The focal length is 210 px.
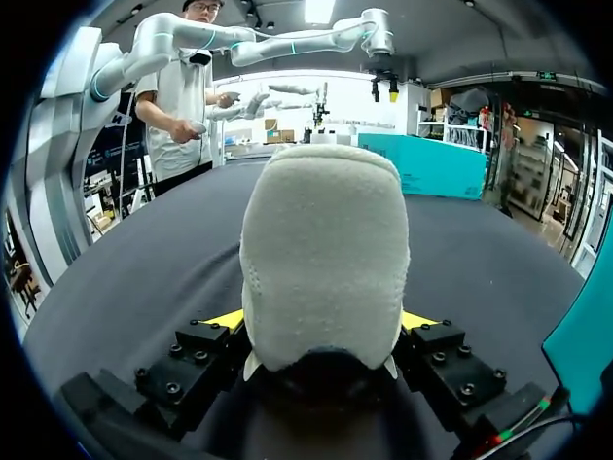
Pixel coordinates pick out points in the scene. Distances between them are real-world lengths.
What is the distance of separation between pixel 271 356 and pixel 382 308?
42 millimetres

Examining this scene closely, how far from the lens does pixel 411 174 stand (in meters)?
0.412

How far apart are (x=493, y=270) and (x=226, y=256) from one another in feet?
1.066

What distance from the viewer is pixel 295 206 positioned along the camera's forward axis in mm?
61

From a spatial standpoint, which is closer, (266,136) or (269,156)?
(269,156)

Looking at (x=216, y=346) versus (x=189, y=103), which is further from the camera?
(x=189, y=103)

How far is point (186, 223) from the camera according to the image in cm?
30.6

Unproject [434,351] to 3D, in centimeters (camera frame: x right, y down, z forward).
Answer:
(4.7, 4.6, 5.6)

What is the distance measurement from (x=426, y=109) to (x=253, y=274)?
556.4cm

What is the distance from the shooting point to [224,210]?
0.351 metres

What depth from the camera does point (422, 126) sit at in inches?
151.60

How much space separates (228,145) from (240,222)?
15.829 feet

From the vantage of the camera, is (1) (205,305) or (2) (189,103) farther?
(2) (189,103)

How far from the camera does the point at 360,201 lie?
0.060 meters

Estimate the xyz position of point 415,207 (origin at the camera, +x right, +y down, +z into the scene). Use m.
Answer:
(0.211, -0.045, 0.355)

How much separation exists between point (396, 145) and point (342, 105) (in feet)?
14.604

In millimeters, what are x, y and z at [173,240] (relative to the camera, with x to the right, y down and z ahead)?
(-194, 14, 252)

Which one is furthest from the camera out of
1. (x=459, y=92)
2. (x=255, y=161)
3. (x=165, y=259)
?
(x=459, y=92)

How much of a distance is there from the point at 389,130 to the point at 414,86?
1684 millimetres

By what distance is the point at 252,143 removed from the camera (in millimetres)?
4234

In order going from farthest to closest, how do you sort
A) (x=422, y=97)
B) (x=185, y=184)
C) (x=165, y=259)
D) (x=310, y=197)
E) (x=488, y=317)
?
(x=422, y=97) > (x=185, y=184) > (x=165, y=259) > (x=488, y=317) > (x=310, y=197)

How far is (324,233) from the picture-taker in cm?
6.0

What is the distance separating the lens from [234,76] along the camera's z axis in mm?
3524
